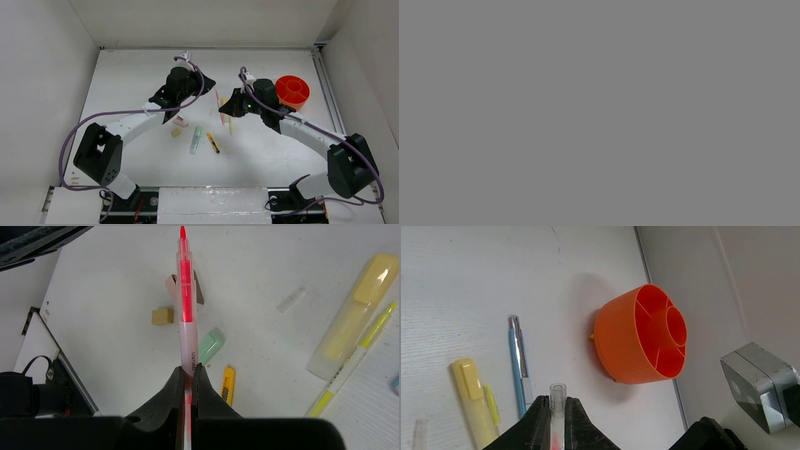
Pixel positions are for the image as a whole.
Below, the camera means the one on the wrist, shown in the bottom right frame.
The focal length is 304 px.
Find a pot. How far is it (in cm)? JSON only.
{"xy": [639, 335], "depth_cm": 45.5}
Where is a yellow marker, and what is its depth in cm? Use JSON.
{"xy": [473, 412], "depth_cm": 31.7}
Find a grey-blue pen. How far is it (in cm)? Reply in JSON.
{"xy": [517, 366], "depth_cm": 37.2}
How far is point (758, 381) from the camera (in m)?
0.161
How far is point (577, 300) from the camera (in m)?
0.483
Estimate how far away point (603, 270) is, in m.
0.551
